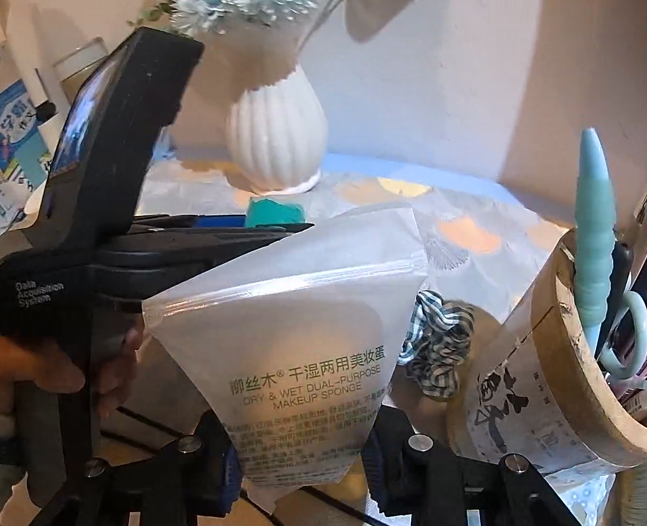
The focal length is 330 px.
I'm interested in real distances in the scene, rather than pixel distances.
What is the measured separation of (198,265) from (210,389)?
1.56 inches

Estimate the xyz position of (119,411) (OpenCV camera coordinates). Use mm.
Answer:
(-141, 100, 176)

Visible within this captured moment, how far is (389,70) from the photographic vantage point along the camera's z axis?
0.911ft

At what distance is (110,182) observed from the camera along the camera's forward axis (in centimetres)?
8.4

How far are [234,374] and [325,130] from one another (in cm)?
26.1

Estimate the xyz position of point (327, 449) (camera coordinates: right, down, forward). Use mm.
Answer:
(2, 58, 90)

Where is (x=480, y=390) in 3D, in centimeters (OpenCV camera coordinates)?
(7.3, 5.6, 12.9)

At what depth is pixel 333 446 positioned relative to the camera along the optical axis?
90 millimetres

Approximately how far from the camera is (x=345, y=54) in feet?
0.906

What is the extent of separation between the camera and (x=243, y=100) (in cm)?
24.0

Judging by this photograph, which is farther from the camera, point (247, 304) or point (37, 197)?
point (37, 197)

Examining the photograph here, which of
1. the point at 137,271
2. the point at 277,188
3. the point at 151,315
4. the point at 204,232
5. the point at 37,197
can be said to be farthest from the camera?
the point at 37,197

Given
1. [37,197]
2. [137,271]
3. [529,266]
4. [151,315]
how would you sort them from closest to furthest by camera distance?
1. [151,315]
2. [137,271]
3. [529,266]
4. [37,197]

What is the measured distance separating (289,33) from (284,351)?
22.5 cm

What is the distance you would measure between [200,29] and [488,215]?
0.290 m

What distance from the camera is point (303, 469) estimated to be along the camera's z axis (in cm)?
9.4

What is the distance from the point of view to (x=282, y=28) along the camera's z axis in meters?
0.182

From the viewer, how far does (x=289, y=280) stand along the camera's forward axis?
0.064 meters

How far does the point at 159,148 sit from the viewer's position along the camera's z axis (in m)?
0.420

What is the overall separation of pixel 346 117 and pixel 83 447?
1.179ft

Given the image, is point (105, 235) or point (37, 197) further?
point (37, 197)

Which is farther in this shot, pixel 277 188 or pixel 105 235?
pixel 277 188
